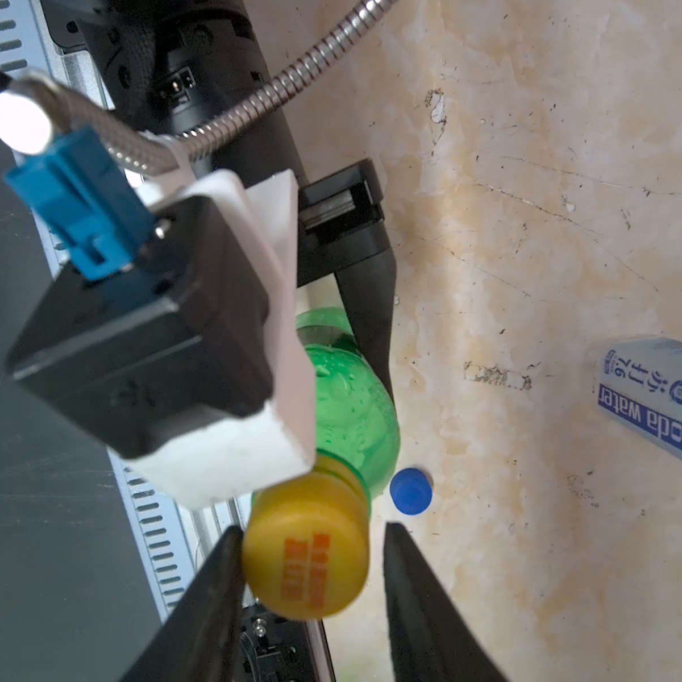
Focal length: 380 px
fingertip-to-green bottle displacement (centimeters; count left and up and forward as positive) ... [-1.0, 1.3, 3.6]
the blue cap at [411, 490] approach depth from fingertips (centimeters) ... 16.0
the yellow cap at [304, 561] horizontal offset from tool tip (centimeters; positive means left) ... 0.3
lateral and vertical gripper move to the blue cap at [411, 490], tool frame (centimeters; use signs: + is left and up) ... [-7.4, -15.2]
